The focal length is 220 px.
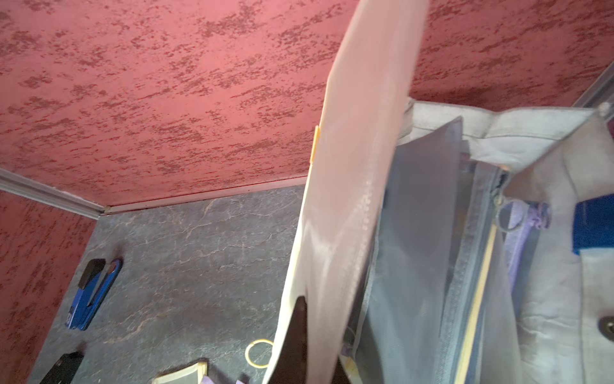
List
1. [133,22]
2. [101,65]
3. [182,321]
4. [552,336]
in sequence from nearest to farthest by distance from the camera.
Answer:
[552,336]
[133,22]
[101,65]
[182,321]

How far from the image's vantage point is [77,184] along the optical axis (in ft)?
1.936

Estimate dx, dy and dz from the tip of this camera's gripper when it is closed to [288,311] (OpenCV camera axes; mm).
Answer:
(-10, 21, 39)

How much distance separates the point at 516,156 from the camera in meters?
0.224

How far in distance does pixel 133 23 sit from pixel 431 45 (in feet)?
1.132

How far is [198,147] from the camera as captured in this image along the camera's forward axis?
0.436m

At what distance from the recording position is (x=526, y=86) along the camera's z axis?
30.8 centimetres

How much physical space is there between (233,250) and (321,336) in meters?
0.454

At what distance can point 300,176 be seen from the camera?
1.689ft

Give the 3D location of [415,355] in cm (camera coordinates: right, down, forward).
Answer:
(9.0, 12.4, 17.2)

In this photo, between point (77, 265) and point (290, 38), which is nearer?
point (290, 38)

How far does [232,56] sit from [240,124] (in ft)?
0.388

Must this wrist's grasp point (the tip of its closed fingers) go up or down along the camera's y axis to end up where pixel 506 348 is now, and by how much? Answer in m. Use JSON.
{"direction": "down", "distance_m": 0.067}

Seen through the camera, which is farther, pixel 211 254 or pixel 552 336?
pixel 211 254

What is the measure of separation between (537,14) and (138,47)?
18.03 inches

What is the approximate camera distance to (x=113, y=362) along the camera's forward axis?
0.460 m

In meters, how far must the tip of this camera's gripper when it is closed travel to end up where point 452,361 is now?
0.141

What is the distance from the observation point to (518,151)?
0.218 m

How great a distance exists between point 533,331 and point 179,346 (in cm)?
53.7

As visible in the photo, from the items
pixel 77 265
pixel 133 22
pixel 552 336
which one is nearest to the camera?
pixel 552 336

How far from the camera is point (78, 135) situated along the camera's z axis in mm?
409

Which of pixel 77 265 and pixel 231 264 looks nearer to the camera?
pixel 231 264

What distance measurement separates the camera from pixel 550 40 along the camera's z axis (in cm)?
25.6

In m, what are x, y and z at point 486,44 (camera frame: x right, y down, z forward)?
(0.223, -0.163, 0.259)

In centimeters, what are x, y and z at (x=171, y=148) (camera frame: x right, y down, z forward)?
(-26.7, -7.7, 43.7)

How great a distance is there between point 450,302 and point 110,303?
28.22 inches

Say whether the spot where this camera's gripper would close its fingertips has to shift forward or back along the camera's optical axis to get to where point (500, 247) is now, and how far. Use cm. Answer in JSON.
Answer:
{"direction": "forward", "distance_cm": 6.5}
